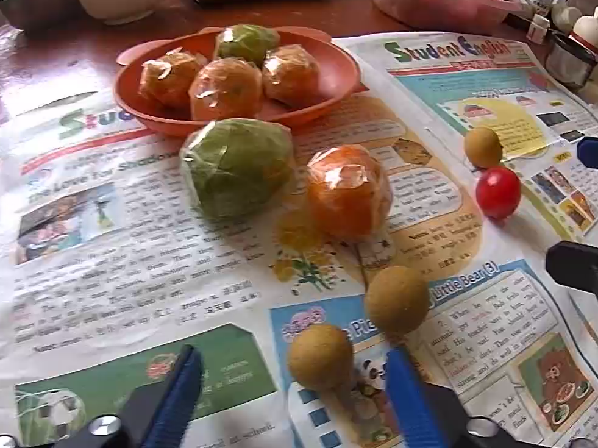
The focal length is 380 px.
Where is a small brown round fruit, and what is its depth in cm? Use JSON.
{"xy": [320, 353], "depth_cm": 12.1}
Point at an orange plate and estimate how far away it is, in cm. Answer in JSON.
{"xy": [338, 67], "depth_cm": 23.2}
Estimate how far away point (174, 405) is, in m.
0.086
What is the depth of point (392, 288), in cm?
13.3
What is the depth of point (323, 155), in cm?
15.5
